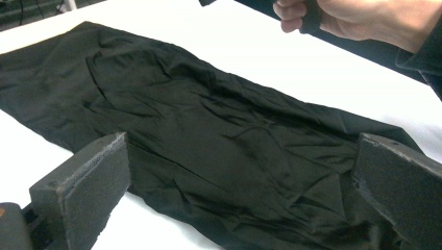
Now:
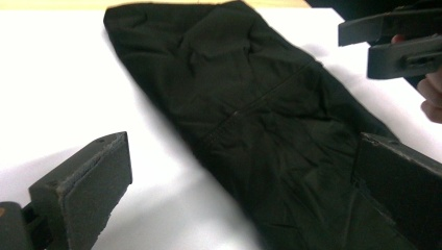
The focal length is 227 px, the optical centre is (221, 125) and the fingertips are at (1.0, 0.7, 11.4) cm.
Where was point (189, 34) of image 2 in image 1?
[46, 64]
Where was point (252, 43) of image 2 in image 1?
[103, 48]
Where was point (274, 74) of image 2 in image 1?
[120, 67]
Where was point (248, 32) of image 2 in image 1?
[99, 42]
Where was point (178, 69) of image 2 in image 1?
[32, 92]
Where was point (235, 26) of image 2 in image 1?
[84, 42]
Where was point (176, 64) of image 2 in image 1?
[30, 89]
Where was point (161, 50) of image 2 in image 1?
[15, 84]
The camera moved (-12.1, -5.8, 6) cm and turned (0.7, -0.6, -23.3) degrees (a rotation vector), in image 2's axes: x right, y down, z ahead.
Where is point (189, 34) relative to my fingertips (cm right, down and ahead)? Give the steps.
In image 1: (46, 64)
Lens distortion: small
With the camera's turn undone = (46, 64) rotated by (-0.7, 0.6, 23.3) degrees = (88, 4)
Disparity in x = 88 - 189 = -101 px
Pixels from centre = 88 - 221 = -133 px
Depth = (focal length * move right - pixels from centre * move ahead) / disparity = (227 * (-12.1) - (-133) * 6) / (-101) = (-2746.7 - (-798)) / (-101) = -1948.7 / (-101) = 19.3 cm
Right of the camera = (x - centre x) * depth / focal length = (189 - 221) * 19.3 / 227 = -2.7 cm
Down from the camera = (y - centre y) * depth / focal length = (34 - 125) * 19.3 / 227 = -7.7 cm
Offset = (right, down, depth) - fingertips = (-2.7, -7.7, 19.3) - (1.0, 0.7, 11.4) = (-3.7, -8.4, 7.9) cm
Would the fingertips close on that exact spot? no
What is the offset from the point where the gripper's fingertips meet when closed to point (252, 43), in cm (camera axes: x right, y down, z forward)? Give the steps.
In image 1: (103, 48)
Lens distortion: small
With the camera's turn undone = (103, 48) rotated by (-0.7, 0.6, 23.3) degrees = (146, 12)
Disparity in x = 146 - 252 = -106 px
Pixels from centre = 146 - 221 = -75 px
Depth = (focal length * move right - pixels from centre * move ahead) / disparity = (227 * (-12.1) - (-75) * 6) / (-106) = (-2746.7 - (-450)) / (-106) = -2296.7 / (-106) = 21.7 cm
Right of the camera = (x - centre x) * depth / focal length = (252 - 221) * 21.7 / 227 = 3.0 cm
Down from the camera = (y - centre y) * depth / focal length = (43 - 125) * 21.7 / 227 = -7.8 cm
Offset = (right, down, depth) - fingertips = (3.0, -7.8, 21.7) - (1.0, 0.7, 11.4) = (2.0, -8.5, 10.3) cm
Would the fingertips close on that exact spot? no
